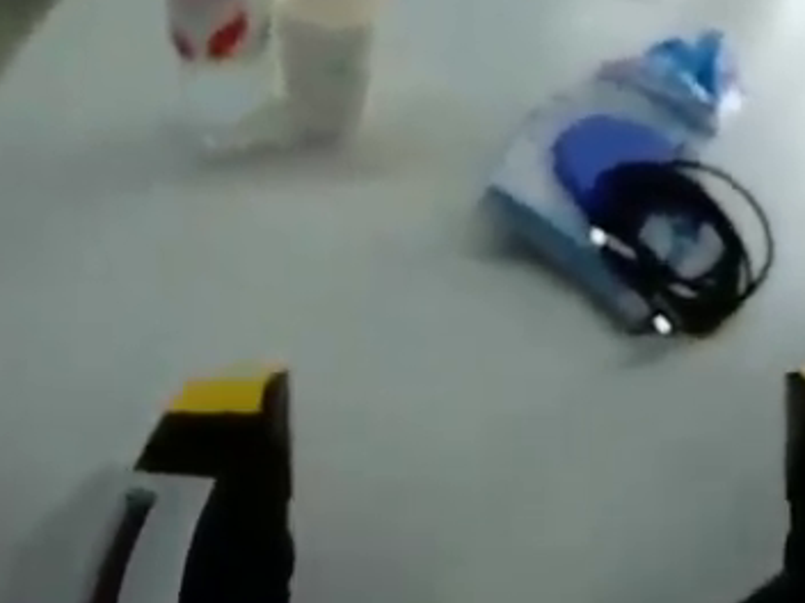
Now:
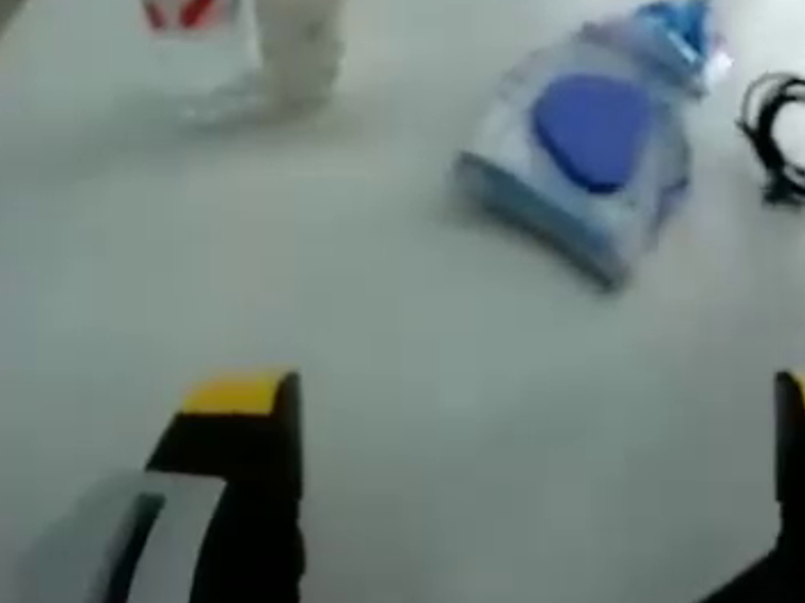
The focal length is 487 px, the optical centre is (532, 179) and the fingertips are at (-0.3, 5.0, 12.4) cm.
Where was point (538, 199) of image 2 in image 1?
[558, 237]
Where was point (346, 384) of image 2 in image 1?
[360, 408]
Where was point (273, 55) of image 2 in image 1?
[299, 89]
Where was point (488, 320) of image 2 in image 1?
[508, 353]
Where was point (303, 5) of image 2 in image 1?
[331, 41]
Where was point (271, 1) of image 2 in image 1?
[299, 36]
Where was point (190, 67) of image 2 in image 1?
[214, 95]
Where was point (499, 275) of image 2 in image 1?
[520, 309]
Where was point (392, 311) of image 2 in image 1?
[414, 342]
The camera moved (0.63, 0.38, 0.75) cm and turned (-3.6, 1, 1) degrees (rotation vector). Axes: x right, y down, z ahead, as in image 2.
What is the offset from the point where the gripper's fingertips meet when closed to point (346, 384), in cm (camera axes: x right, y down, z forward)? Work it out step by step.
In image 1: (360, 408)
Lens distortion: too large to triangulate
Estimated depth: about 16.4 cm
Right of the camera: about -7.1 cm
Down from the camera: about 7.8 cm
Offset = (right, down, depth) - fingertips = (-7.1, 7.8, 16.4) - (-0.3, 5.0, 12.4) = (-6.8, 2.8, 4.0) cm
If I closed now, would that point be between the fingertips? no
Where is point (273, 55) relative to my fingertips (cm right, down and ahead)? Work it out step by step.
In image 1: (299, 89)
Lens distortion: too large to triangulate
Estimated depth: about 21.8 cm
Right of the camera: about -13.3 cm
Down from the camera: about -6.3 cm
Offset = (right, down, depth) - fingertips = (-13.3, -6.3, 21.8) - (-0.3, 5.0, 12.4) = (-13.0, -11.3, 9.4) cm
If I closed now, would that point be between the fingertips? no
